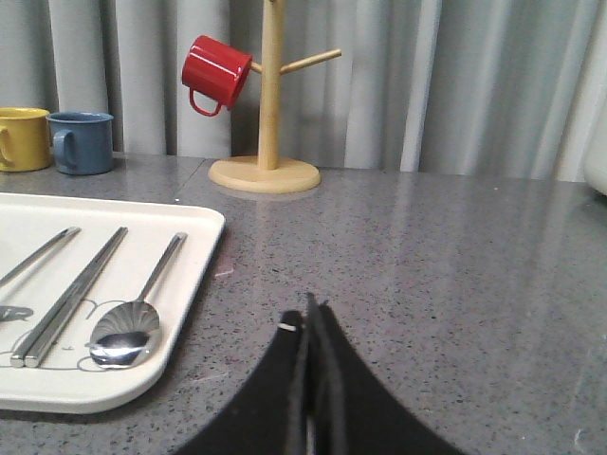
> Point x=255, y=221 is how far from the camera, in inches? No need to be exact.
19 in
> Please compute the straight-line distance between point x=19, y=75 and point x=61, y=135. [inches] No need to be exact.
8 in
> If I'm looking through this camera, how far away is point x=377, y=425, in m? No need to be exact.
0.07 m
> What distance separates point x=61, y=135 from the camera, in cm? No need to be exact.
56 cm
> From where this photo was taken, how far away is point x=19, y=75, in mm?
668 mm
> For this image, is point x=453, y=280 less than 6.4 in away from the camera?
no
